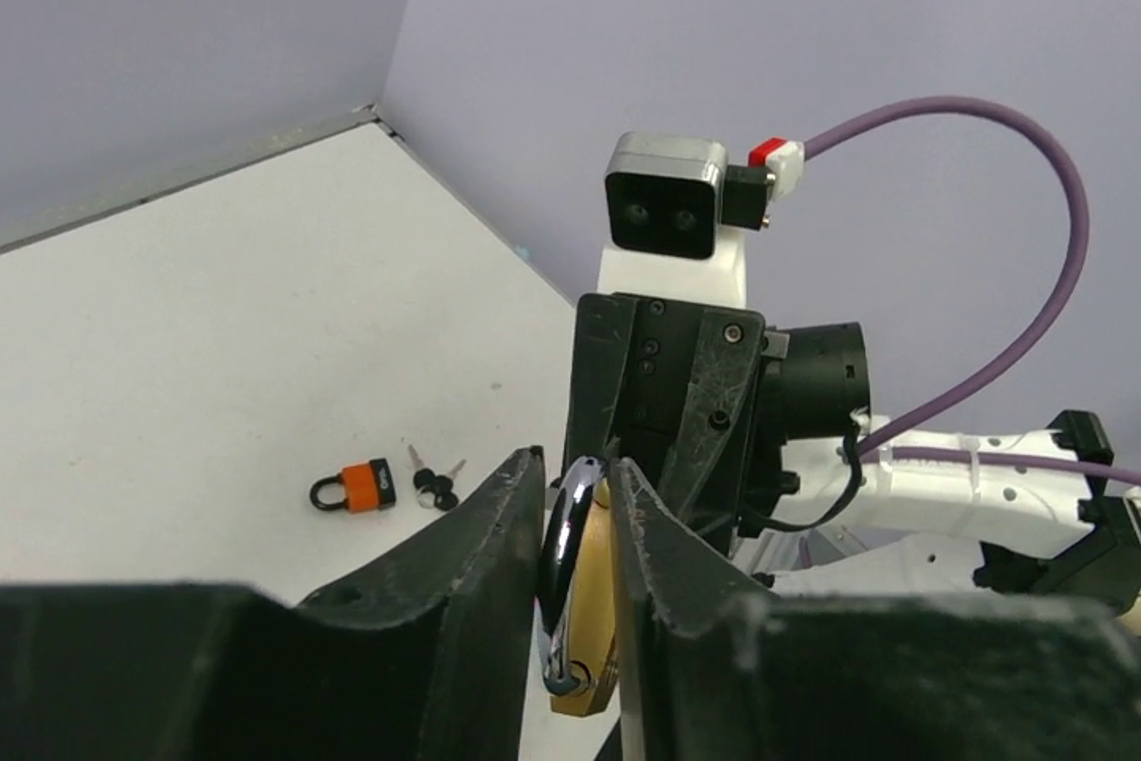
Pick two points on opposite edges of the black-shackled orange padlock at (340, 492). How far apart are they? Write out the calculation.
Real span ~ 7.2 cm
Edges: (311, 500), (391, 480)
Span in pixels = sqrt((391 - 311)**2 + (500 - 480)**2) = 82 px
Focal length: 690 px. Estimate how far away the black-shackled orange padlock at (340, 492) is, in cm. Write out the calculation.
Depth = focal length * real span / span in pixels = 690 * 7.2 / 82 = 60.6 cm
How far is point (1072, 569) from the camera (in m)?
0.397
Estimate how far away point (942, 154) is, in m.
0.642
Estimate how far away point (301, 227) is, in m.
0.774
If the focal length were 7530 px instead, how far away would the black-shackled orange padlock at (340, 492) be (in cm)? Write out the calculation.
Depth = focal length * real span / span in pixels = 7530 * 7.2 / 82 = 661.2 cm
